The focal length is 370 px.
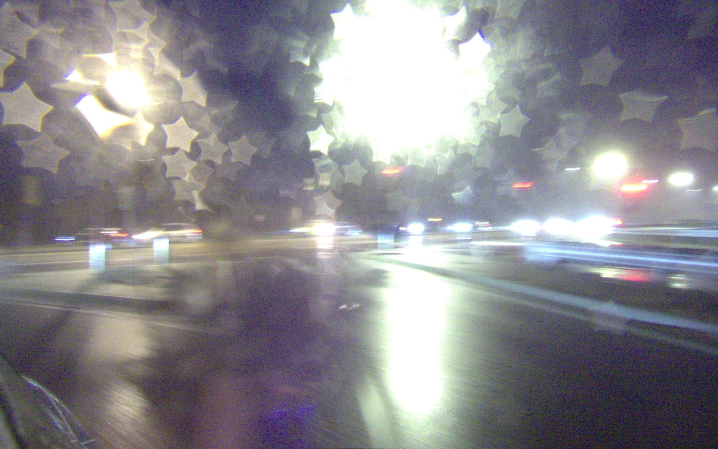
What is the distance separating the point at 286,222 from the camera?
49.7 metres

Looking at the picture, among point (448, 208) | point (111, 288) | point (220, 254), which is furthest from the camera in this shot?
point (448, 208)

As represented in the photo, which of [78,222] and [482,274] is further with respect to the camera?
[78,222]

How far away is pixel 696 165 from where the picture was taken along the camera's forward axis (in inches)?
1834

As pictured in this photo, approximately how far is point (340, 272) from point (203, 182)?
46.4 m

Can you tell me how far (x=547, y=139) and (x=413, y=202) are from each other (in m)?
16.2

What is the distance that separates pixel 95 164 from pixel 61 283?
3215mm

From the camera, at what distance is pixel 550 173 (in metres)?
20.5

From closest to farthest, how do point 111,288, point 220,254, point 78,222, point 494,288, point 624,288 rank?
point 624,288, point 494,288, point 111,288, point 220,254, point 78,222

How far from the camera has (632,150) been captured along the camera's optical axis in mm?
23076

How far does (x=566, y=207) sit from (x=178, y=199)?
151ft

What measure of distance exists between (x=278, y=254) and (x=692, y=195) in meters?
55.0

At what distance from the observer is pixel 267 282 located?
31.2 feet

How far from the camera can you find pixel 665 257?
18.5 ft

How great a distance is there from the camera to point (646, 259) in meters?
5.87

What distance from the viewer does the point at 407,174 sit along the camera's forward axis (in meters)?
15.5

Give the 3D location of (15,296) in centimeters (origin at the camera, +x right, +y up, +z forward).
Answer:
(-714, -150, 787)

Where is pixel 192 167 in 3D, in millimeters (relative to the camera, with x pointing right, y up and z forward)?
(-21167, 7085, 49139)

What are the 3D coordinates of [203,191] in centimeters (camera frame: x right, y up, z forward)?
(-1971, 401, 4891)

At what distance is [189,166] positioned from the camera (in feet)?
161

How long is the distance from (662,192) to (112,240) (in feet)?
126

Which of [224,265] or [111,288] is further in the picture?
[224,265]

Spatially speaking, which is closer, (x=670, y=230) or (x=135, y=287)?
(x=135, y=287)
